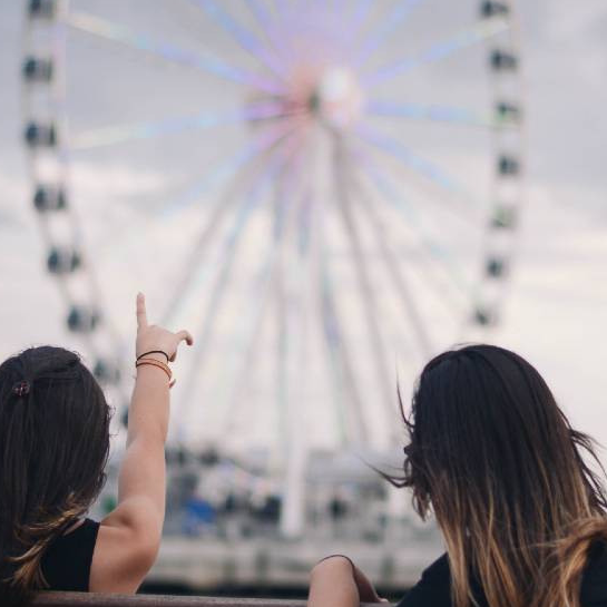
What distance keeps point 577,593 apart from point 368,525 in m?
33.9

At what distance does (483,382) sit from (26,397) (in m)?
0.79

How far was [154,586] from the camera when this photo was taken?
999 inches

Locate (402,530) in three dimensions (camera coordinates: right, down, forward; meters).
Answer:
(2.18, 5.00, 31.11)

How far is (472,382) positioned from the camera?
216 cm

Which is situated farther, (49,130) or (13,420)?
(49,130)

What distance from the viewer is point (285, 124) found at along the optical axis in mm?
22594

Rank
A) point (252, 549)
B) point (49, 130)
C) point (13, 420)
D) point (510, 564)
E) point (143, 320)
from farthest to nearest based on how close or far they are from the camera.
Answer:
point (252, 549), point (49, 130), point (143, 320), point (13, 420), point (510, 564)

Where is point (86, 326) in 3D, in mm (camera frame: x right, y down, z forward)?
(-3253, 353, 21393)

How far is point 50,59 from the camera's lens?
21165 mm

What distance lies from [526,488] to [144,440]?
0.80 m

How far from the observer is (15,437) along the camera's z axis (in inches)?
95.1

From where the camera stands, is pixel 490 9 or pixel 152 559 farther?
pixel 490 9

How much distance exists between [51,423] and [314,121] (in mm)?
20335

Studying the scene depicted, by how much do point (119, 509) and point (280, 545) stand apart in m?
23.2

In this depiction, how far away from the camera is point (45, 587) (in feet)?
8.07

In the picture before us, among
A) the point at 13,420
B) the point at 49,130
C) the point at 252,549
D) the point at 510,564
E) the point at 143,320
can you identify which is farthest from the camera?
the point at 252,549

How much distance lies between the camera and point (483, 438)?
211 centimetres

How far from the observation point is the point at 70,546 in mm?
2489

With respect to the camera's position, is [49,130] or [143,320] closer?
[143,320]

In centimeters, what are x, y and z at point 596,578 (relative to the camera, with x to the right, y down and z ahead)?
(45, 42, 214)

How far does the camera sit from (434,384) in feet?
7.20

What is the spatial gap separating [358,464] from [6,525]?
30433 millimetres
